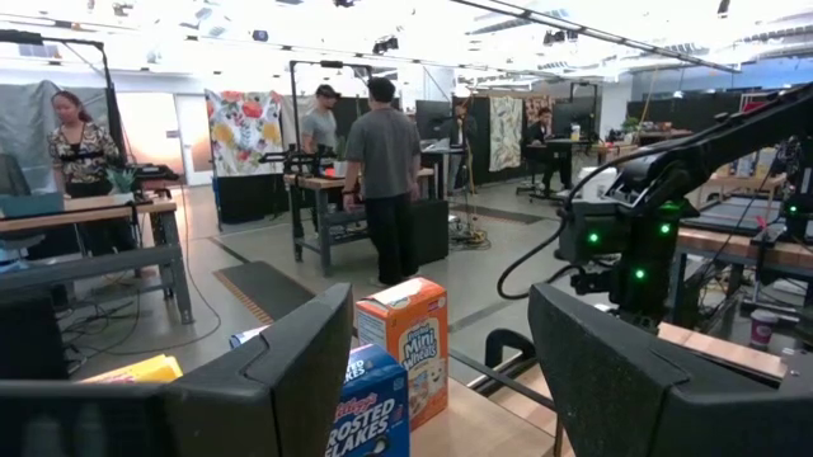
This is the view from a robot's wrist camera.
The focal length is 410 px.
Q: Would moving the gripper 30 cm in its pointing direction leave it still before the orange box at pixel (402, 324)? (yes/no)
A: no
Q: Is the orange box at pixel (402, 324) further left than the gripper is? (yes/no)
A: yes
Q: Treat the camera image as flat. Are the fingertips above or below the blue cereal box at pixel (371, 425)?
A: above
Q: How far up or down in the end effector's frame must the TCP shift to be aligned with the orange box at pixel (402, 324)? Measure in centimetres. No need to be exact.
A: 13 cm down
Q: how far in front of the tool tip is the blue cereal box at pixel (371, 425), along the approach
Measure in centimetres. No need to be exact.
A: 9 cm
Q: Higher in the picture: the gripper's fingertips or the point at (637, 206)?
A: the point at (637, 206)
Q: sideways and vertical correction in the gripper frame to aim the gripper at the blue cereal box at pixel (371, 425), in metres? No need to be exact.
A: 0.03 m left / 0.14 m down
